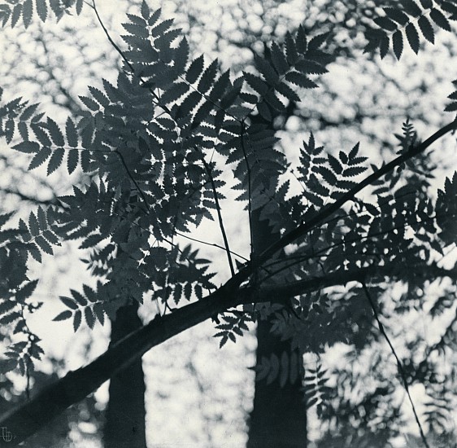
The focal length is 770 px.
Along its longest axis, the slender twig located at (248, 186) measures 0.18 m.
The real-world distance between the slender twig located at (248, 186) and the leaf located at (181, 56) is approximately 0.19 m.
At its longest, the leaf located at (181, 56) measures roughly 0.04 m.
